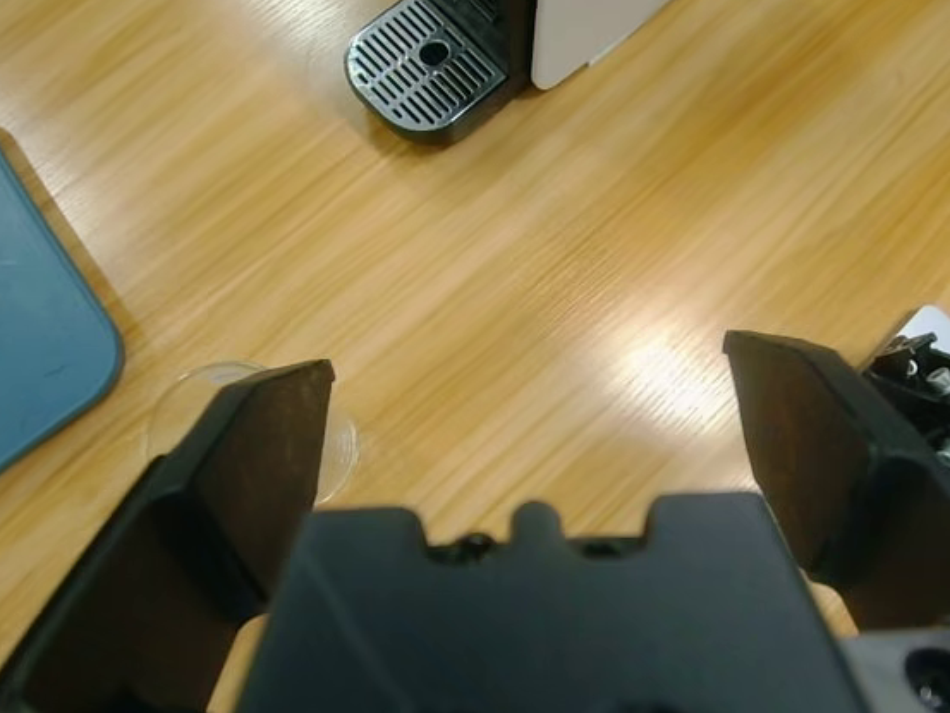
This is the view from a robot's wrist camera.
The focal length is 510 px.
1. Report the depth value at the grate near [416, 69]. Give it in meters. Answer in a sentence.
From the viewpoint of this photo, the grate near [416, 69] is 0.308 meters away.
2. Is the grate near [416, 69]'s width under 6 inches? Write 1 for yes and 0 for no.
1
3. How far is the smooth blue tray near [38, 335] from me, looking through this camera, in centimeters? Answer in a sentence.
The range from the camera to the smooth blue tray near [38, 335] is 29.6 centimeters.
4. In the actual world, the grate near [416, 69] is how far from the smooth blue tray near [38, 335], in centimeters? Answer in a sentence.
A string stretched from the grate near [416, 69] to the smooth blue tray near [38, 335] would measure 27.5 centimeters.
